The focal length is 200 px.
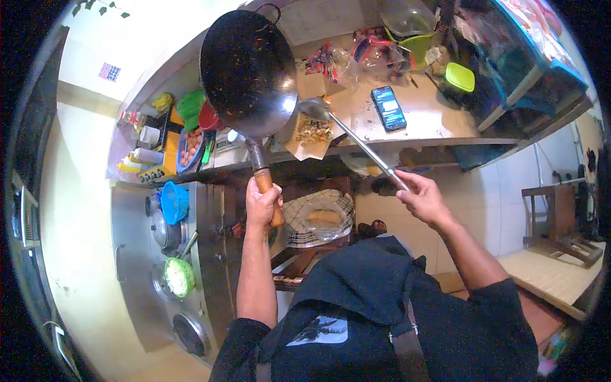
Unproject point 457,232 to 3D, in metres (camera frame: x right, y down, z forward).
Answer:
(0.269, 0.074, 0.283)

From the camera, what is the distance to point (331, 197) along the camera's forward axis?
986 millimetres

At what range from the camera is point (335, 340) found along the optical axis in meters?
0.185

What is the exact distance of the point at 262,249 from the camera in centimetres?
41.0

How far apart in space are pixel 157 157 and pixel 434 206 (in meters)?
1.202

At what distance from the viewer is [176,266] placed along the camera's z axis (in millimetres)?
831

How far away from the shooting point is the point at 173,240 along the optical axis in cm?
93.6

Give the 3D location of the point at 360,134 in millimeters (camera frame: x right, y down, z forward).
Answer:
(160, -193, 622)

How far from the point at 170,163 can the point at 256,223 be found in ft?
2.755

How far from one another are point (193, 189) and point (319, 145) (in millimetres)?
717

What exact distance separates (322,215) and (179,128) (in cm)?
89.1

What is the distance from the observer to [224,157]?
822 millimetres

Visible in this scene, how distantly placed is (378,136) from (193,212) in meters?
0.948

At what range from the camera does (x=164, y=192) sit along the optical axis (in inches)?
34.16

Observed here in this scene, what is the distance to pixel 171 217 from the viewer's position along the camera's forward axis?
896 mm

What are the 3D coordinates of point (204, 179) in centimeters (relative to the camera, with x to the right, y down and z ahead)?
(-59.1, -7.0, 97.0)

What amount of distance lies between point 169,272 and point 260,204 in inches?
36.68

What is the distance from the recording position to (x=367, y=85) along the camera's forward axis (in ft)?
2.052
